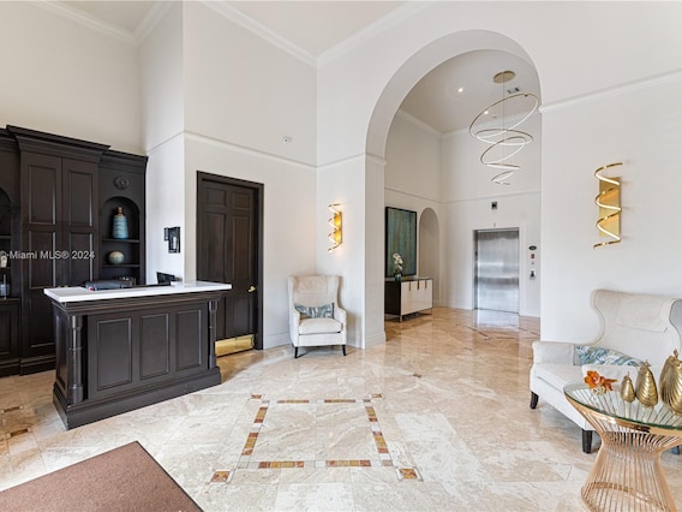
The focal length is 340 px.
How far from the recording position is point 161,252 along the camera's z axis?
15.6ft

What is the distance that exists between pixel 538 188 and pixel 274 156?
622 cm

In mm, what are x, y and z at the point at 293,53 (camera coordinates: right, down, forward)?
(-804, -3371, 5549)

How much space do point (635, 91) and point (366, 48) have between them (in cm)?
354

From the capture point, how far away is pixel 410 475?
2.26 metres

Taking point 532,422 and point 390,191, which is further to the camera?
point 390,191

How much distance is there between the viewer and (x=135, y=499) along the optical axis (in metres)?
1.94

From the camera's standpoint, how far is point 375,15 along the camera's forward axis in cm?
489

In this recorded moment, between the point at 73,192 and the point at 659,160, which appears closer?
the point at 659,160

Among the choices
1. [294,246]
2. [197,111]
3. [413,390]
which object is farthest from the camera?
[294,246]

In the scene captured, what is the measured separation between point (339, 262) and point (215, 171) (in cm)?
238

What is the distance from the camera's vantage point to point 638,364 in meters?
2.77

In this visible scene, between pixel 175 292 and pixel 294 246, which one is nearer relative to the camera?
pixel 175 292

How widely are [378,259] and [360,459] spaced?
3.45 metres

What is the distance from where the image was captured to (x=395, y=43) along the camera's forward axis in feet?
16.2

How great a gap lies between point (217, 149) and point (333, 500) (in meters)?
4.31

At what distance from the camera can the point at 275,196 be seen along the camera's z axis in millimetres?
5352

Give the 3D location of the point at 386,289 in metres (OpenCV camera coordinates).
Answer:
(1.00, 0.75, 7.68)

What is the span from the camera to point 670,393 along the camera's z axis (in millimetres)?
1990

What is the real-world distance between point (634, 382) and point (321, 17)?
18.2 feet

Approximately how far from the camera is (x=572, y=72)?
3.53 m

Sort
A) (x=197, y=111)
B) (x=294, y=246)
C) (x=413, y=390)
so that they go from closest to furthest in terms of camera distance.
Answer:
(x=413, y=390), (x=197, y=111), (x=294, y=246)

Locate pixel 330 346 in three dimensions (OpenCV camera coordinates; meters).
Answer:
(-0.18, 1.46, 5.39)
